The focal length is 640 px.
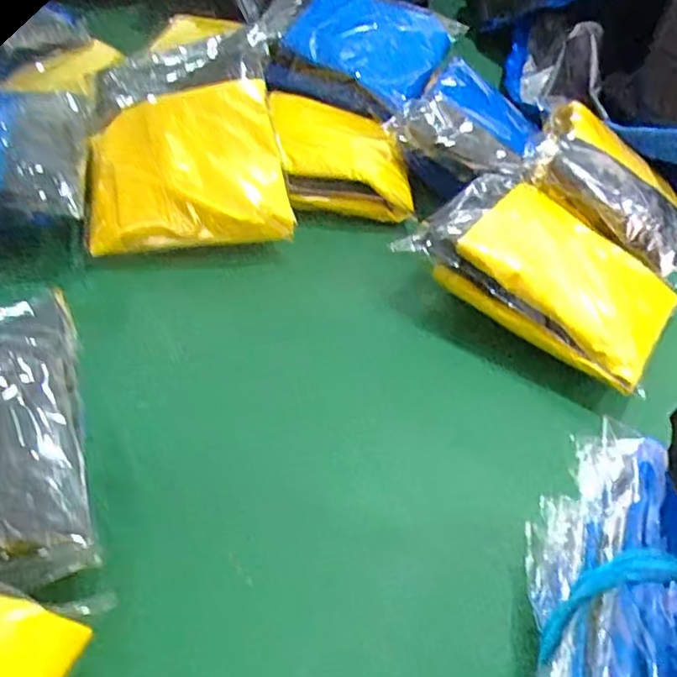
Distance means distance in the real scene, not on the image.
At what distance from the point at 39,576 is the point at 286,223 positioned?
42.7 cm

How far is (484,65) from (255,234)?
73.2 cm

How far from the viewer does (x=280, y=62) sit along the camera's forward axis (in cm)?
81.9

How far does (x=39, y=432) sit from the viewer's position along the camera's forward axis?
442 millimetres

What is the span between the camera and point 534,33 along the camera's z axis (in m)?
1.228

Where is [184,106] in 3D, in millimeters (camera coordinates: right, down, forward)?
(-163, -246, 676)

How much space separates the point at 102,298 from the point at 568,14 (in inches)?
38.99

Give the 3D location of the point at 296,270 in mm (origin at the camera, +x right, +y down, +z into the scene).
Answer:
(-48, -77, 721)

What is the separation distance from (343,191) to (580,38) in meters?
0.661

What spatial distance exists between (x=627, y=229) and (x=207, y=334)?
1.572ft

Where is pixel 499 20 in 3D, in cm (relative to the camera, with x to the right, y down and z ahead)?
(33.5, -66.3, 133.1)

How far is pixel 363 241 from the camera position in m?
0.762

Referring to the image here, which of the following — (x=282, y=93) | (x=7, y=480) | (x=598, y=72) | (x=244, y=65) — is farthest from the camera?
(x=598, y=72)

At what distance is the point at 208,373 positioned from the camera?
618 millimetres

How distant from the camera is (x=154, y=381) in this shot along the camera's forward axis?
594mm

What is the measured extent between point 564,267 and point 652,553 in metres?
0.375

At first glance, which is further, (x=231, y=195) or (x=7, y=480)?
(x=231, y=195)

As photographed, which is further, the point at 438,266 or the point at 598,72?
the point at 598,72

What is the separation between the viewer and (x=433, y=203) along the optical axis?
792 mm

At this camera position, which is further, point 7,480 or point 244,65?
point 244,65

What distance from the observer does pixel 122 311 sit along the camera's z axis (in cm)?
63.4

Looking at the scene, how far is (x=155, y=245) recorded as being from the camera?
26.61 inches

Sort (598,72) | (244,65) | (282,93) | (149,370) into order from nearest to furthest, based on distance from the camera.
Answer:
(149,370) < (244,65) < (282,93) < (598,72)
